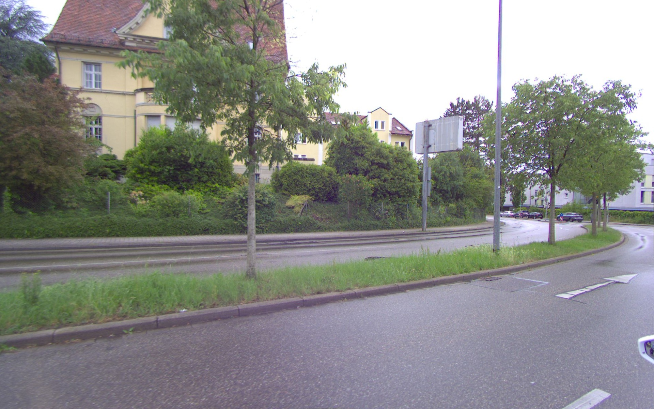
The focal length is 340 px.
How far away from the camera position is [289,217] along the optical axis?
17383mm

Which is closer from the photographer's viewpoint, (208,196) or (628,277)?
(628,277)

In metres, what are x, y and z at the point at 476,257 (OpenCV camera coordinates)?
(3.72, 1.23, 8.47)

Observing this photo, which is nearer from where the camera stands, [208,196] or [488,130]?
[488,130]

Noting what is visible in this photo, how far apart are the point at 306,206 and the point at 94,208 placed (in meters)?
10.4

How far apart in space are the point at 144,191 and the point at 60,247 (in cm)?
581

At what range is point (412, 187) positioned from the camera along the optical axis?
2385 cm

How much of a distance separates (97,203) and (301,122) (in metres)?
12.5

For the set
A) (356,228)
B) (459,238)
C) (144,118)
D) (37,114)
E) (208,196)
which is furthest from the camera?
(144,118)

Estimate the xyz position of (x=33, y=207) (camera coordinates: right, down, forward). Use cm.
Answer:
(-1159, 2, 1316)

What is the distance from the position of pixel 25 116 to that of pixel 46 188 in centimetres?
290

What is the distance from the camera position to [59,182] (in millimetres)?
12656

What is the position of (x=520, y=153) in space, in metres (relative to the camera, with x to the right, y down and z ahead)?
(8.01, -2.13, 14.02)

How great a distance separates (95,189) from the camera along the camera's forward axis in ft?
49.8

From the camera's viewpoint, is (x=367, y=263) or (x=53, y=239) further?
(x=53, y=239)

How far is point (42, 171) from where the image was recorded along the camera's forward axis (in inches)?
484

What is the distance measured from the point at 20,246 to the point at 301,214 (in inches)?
440

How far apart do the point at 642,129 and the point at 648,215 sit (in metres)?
49.7

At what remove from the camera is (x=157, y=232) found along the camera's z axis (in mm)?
13952

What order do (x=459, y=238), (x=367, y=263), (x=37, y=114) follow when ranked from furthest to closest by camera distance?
(x=459, y=238) > (x=37, y=114) > (x=367, y=263)

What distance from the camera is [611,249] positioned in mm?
13062

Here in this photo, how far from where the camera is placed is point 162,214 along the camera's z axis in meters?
15.1

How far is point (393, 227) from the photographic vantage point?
21.9 m
